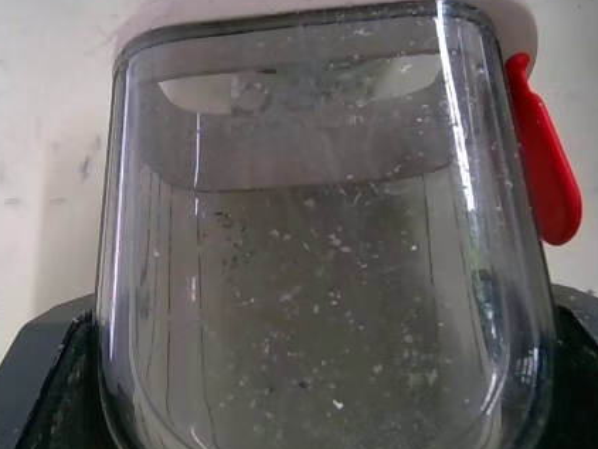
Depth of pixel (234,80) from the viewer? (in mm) I'd say 88 millimetres.
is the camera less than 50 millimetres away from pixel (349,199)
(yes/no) No.
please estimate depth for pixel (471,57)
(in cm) 9 centimetres, roughly.
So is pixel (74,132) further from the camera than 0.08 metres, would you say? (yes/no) Yes.
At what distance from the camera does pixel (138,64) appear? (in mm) 91 millimetres, roughly.
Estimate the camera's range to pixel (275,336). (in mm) Looks like 77 millimetres.
